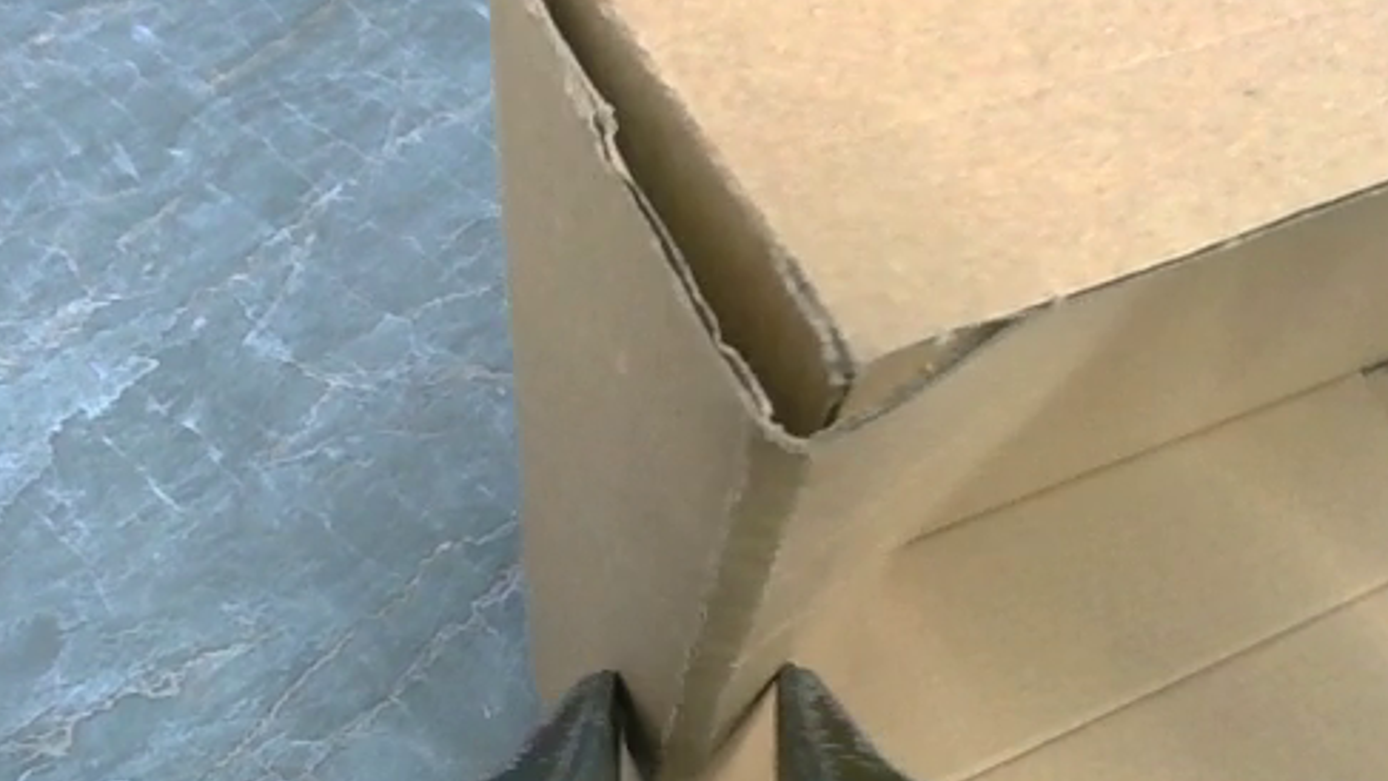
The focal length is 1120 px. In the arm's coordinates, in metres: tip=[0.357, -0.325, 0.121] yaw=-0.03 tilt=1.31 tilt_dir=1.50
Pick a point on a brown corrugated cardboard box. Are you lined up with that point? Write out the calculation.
Brown corrugated cardboard box: at (1047, 277)
Going straight down, the gripper lands at: (695, 704)
Offset right in the image ≈ 0.015 m
Offset up in the image ≈ 0.006 m
Image right, in the arm's axes = (cos(yaw), sin(yaw)) = (cos(-0.03), sin(-0.03)) = (1.000, -0.030)
Image up, in the arm's axes = (-sin(yaw), cos(yaw)) = (0.030, 1.000)
Move = offset right * image right + offset up * image up = 0.015 * (1.000, -0.030) + 0.006 * (0.030, 1.000) = (0.015, 0.006) m
Goal = tip + move = (0.357, -0.325) + (0.015, 0.006) = (0.372, -0.319) m
Distance to move = sqrt(0.015^2 + 0.006^2) = 0.016 m
Lined up (within 0.02 m)? 0.016 < 0.02, so yes
